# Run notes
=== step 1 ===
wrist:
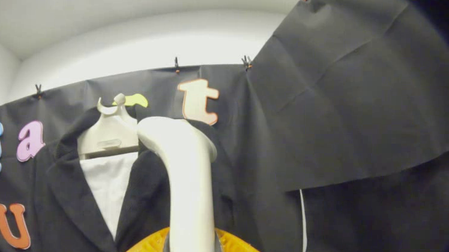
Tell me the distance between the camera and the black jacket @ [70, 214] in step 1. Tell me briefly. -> Maybe 0.197 metres.
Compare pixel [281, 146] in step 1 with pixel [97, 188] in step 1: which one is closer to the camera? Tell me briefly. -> Going with pixel [97, 188] in step 1.
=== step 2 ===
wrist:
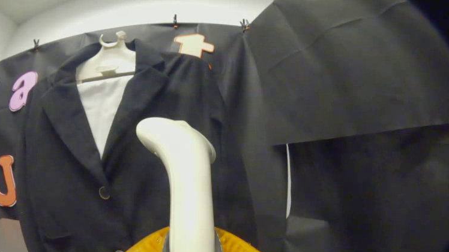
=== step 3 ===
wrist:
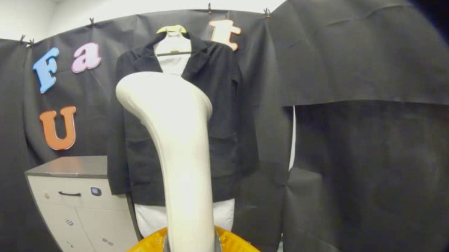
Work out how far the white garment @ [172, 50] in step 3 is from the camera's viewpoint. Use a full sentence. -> The camera is 0.615 metres from the white garment @ [172, 50] in step 3.
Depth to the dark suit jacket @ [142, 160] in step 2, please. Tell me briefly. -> 0.268 metres, roughly.
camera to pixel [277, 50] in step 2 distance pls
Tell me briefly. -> Close to 0.749 metres.
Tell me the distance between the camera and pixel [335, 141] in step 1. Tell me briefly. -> The depth is 0.531 metres.
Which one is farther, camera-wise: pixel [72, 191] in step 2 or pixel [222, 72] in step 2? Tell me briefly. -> Pixel [222, 72] in step 2 lies farther out.
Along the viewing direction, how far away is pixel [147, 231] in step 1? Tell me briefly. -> The camera is 0.225 metres from pixel [147, 231] in step 1.
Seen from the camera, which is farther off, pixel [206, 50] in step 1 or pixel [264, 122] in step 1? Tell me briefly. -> Pixel [206, 50] in step 1 is the farther one.
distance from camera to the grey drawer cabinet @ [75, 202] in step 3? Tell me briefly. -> About 0.521 metres.
